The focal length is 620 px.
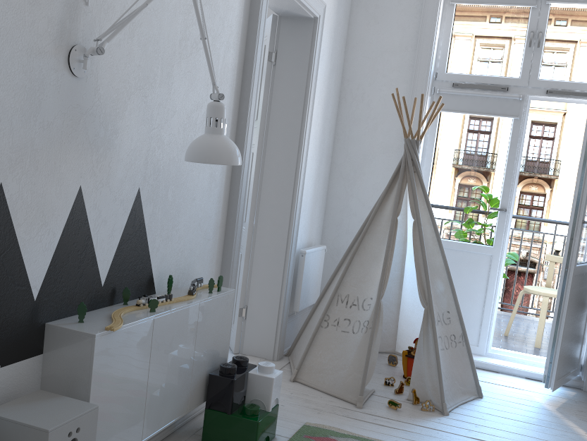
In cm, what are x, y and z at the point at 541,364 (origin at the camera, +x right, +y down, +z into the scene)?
(169, 98, 419)

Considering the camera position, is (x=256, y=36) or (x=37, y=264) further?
(x=256, y=36)

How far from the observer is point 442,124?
4374mm

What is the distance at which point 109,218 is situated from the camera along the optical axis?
2.09 metres

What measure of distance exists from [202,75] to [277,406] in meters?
1.43

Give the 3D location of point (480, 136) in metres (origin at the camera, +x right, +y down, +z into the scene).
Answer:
(1.29, -0.58, 4.29)

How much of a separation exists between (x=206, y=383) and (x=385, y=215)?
156cm

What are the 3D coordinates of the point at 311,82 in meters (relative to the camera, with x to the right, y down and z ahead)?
(0.10, -0.81, 3.71)

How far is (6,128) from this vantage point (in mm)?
1632

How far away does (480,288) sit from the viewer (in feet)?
14.1

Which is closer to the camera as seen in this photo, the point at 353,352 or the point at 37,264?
the point at 37,264

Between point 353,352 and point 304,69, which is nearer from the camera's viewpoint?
point 353,352

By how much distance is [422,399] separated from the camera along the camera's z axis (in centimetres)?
341

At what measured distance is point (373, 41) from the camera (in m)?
4.38

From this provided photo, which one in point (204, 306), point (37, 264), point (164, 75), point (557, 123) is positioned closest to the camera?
point (37, 264)

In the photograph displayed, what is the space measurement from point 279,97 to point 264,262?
99 cm

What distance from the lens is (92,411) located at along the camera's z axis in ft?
5.58

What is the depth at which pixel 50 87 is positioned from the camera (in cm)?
176

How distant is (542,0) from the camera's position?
414 cm

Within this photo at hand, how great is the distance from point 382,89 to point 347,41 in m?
0.43

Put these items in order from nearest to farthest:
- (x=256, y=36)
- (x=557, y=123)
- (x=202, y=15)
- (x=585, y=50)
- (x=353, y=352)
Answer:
(x=202, y=15) → (x=256, y=36) → (x=353, y=352) → (x=585, y=50) → (x=557, y=123)

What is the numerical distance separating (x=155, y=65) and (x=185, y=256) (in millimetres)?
803

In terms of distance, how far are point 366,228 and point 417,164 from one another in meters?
0.48
